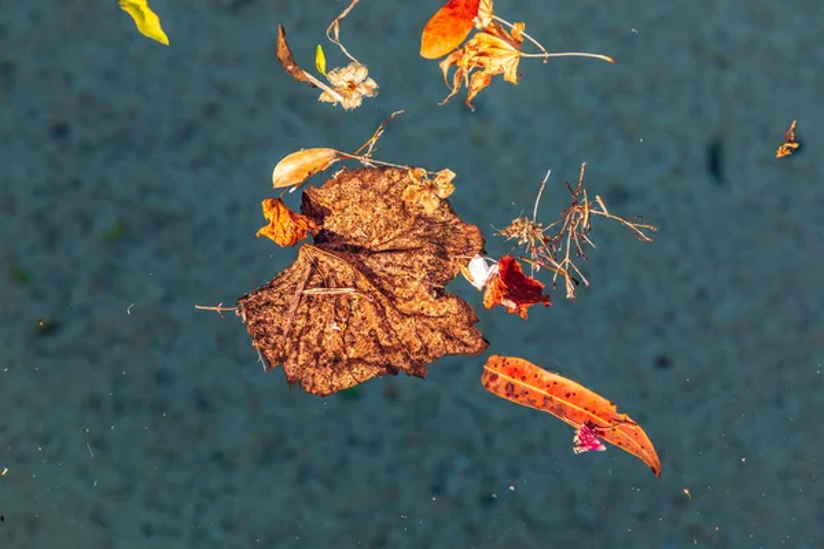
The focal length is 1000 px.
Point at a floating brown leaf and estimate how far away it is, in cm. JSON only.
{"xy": [367, 288], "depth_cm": 45.0}
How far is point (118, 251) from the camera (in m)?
0.465
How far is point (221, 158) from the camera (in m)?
0.462
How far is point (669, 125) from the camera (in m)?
0.461
